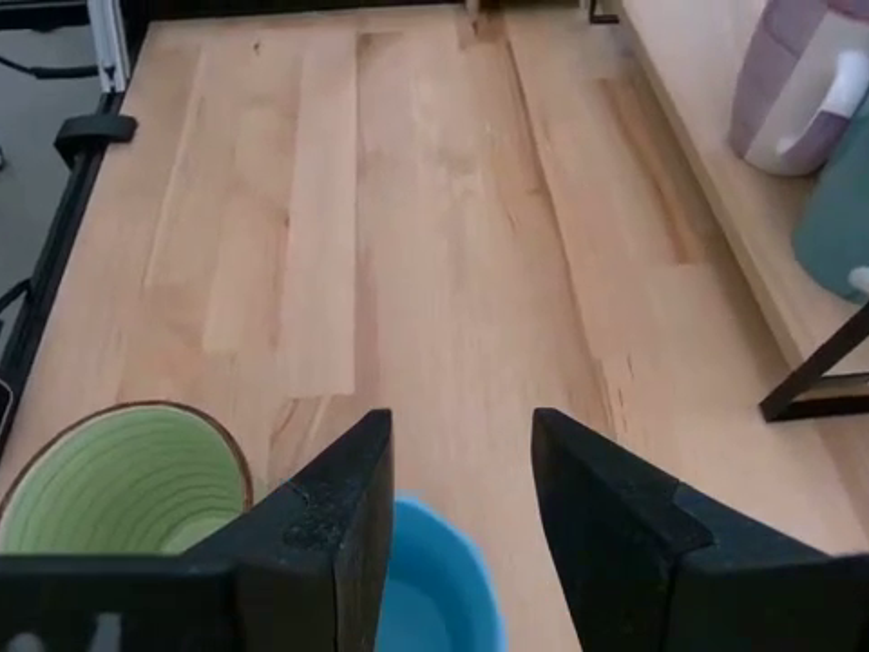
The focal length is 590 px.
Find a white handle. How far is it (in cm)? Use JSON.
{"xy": [806, 147], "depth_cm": 31.5}
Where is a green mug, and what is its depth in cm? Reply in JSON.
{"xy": [134, 486], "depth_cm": 23.9}
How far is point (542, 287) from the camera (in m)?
0.374
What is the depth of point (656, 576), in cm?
6.4
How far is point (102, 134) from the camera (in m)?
0.458
